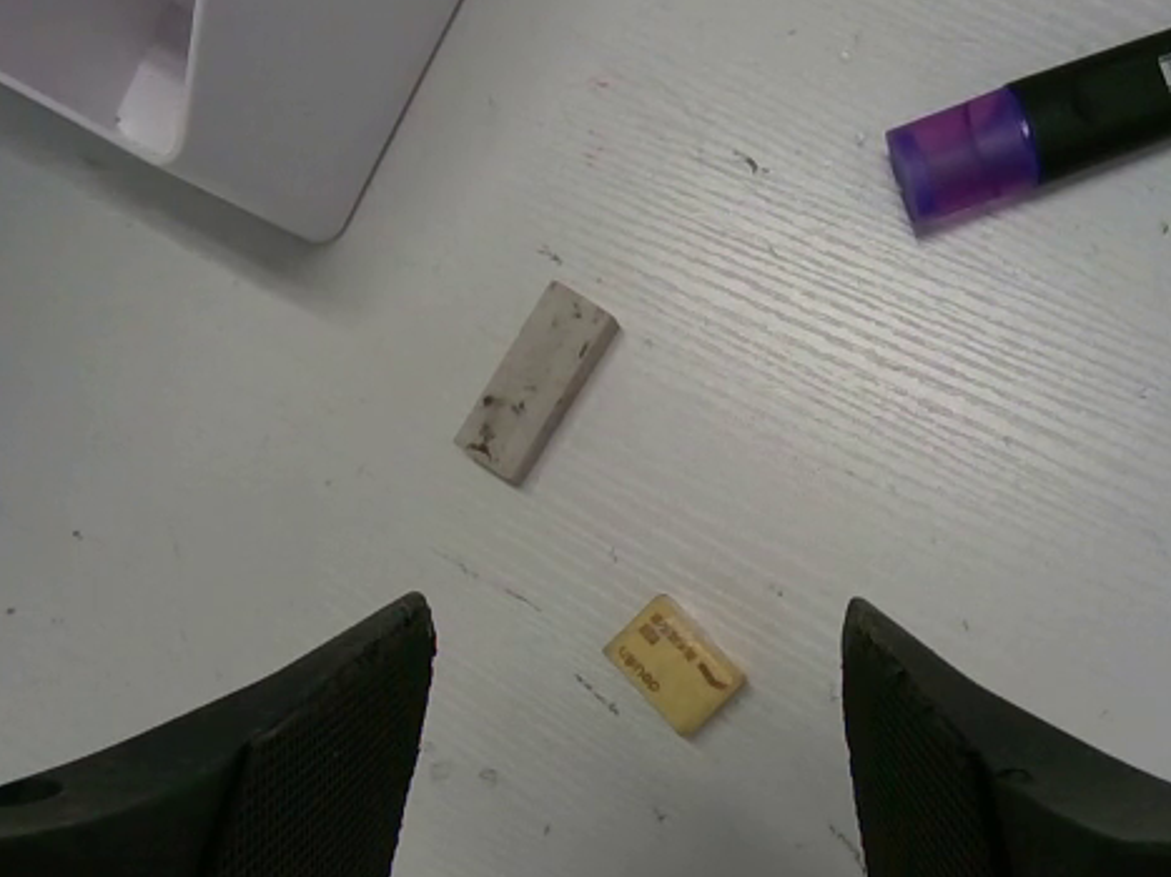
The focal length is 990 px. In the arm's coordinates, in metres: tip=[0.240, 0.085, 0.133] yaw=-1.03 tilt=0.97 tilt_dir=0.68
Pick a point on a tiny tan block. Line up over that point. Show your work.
Tiny tan block: at (665, 657)
Where the gripper would land: (739, 603)
Error right in the image ≈ -0.018 m
Error up in the image ≈ -0.014 m
Image right, in the arm's axes = (cos(yaw), sin(yaw)) = (cos(-1.03), sin(-1.03)) = (0.515, -0.857)
Image up, in the arm's axes = (-sin(yaw), cos(yaw)) = (0.857, 0.515)
Move = error right * image right + error up * image up = -0.018 * (0.515, -0.857) + (-0.014) * (0.857, 0.515) = (-0.021, 0.008) m
Goal = tip + move = (0.240, 0.085) + (-0.021, 0.008) = (0.219, 0.093) m
Distance to move = sqrt((-0.021)^2 + 0.008^2) = 0.022 m
Lined up before moving (within 0.02 m)? 0.022 >= 0.02, so no
